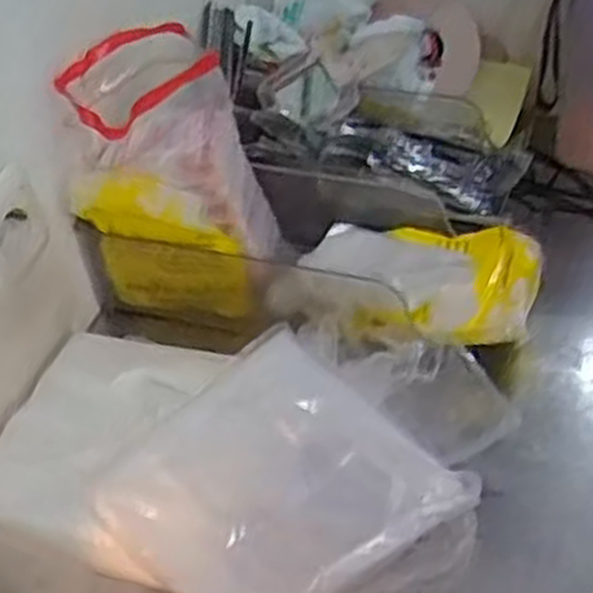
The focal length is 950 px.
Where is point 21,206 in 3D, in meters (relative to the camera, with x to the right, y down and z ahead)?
(-0.196, -0.064, 0.694)

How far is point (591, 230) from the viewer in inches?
36.50

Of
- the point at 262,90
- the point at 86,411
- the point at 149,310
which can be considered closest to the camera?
the point at 86,411

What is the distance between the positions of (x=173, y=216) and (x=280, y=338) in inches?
5.16

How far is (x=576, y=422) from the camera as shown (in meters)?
0.734

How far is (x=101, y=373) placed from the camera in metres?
0.791

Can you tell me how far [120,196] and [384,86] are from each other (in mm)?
315

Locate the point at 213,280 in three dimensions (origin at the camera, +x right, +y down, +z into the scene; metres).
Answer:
(-0.071, -0.013, 0.818)

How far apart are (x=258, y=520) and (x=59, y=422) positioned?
7.79 inches

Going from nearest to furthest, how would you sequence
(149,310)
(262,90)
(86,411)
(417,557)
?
1. (417,557)
2. (86,411)
3. (149,310)
4. (262,90)

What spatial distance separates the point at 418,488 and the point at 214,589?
15.3cm

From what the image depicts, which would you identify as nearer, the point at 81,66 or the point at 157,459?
the point at 157,459

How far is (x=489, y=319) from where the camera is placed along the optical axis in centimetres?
74.3

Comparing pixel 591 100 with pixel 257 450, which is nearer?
pixel 257 450

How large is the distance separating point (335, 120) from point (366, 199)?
4.11 inches

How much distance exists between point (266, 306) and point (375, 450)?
18.4 centimetres

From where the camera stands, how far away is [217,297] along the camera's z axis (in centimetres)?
83.6

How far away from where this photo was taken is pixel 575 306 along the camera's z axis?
837mm

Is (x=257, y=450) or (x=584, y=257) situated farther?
(x=584, y=257)

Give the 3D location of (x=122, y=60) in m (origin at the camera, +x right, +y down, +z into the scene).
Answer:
(-0.145, -0.197, 0.804)

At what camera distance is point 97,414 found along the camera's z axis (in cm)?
77.3

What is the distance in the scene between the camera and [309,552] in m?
0.649

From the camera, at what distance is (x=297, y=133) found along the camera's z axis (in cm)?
93.1
